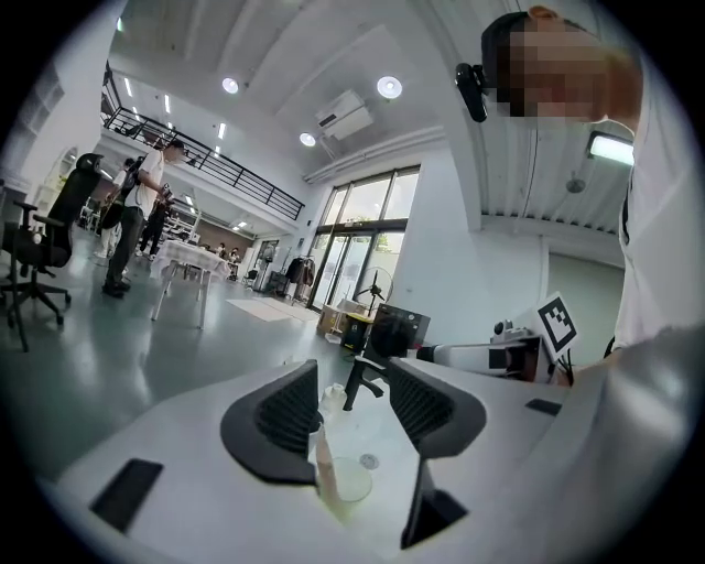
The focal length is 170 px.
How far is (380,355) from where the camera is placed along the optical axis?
6.252ft

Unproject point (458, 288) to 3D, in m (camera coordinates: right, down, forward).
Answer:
(1.571, 0.115, 2.212)

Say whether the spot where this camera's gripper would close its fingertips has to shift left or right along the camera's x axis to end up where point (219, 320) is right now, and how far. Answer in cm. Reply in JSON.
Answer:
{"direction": "left", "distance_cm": 161.1}

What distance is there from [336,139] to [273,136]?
2.264 metres

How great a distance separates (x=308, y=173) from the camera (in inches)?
225.72

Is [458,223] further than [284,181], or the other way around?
[284,181]

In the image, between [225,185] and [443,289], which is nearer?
[443,289]

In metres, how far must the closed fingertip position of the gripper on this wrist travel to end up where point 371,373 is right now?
1.933

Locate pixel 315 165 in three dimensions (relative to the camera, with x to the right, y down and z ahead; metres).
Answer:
(-1.422, -4.451, 5.635)

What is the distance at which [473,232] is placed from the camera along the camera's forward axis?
2.228 metres

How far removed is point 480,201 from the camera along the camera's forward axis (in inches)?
73.41

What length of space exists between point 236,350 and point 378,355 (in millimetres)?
1539

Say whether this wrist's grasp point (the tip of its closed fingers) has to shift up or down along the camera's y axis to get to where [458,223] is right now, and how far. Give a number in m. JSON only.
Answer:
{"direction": "up", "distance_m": 1.003}

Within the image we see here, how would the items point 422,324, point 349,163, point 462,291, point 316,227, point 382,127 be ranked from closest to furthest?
point 422,324 → point 462,291 → point 382,127 → point 349,163 → point 316,227

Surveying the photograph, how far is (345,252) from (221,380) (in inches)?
150.87

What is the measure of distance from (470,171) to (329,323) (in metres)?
2.875

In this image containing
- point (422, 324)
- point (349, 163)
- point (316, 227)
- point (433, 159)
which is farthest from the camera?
point (316, 227)

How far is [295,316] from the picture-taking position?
10.682 ft

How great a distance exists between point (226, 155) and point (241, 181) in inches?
42.60

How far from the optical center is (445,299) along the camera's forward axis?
2303 millimetres

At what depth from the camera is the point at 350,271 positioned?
13.374ft

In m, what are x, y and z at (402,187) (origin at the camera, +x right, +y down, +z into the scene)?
(1.235, -2.277, 3.691)

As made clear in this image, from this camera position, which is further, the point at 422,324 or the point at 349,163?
the point at 349,163

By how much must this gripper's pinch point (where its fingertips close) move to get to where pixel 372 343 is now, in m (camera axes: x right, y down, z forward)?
(0.252, 0.742, 1.907)

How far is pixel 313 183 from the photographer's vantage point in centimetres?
594.2

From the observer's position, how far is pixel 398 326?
1.881 meters

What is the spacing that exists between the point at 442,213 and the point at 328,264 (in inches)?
122.29
